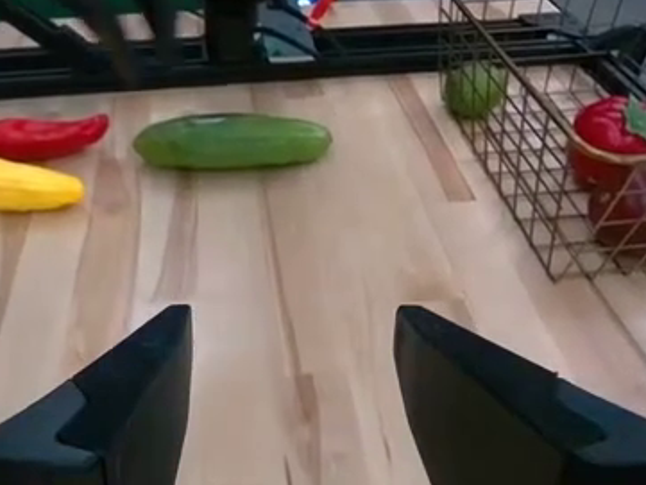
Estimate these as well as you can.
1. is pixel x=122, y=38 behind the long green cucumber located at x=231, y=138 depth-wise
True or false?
False
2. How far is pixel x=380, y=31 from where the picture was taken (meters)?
About 0.647m
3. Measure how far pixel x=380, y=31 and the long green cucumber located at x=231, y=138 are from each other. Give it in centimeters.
About 26.9cm
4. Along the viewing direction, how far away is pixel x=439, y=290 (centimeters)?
About 40.6cm
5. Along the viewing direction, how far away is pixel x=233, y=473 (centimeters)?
About 30.5cm
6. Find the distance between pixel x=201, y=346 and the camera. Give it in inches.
About 14.2in
